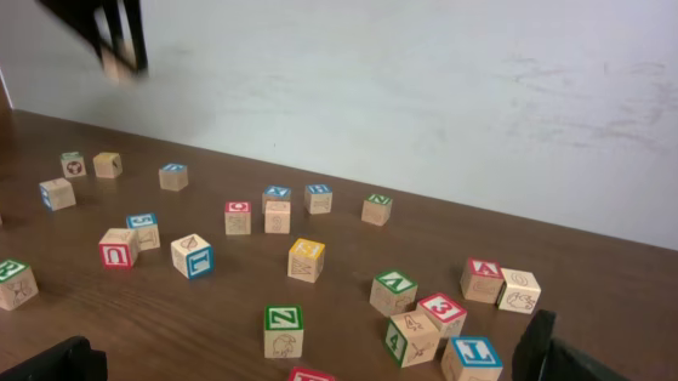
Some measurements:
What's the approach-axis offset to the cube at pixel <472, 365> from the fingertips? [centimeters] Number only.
14.2

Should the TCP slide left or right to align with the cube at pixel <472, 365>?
right

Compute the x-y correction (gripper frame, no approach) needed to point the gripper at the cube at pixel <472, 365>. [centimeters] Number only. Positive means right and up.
13.1, -14.4

